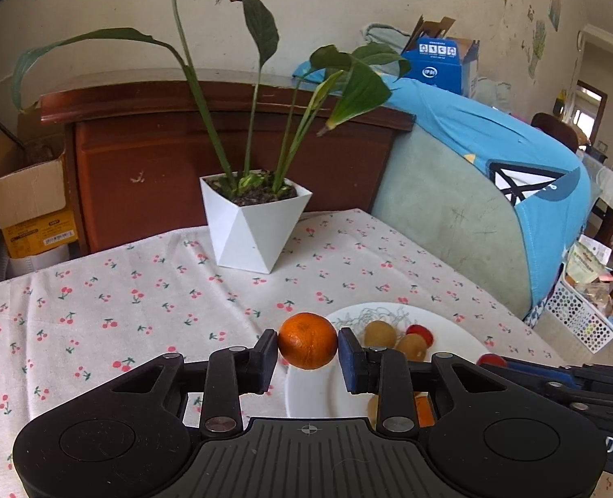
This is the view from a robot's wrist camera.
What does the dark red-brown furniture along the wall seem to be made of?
Polished wood

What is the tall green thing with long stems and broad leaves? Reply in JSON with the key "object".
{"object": "plant"}

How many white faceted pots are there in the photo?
There is one white faceted pot.

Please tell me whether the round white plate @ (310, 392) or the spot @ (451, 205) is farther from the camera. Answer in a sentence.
Between the round white plate @ (310, 392) and the spot @ (451, 205), the more distant from the lens is the spot @ (451, 205).

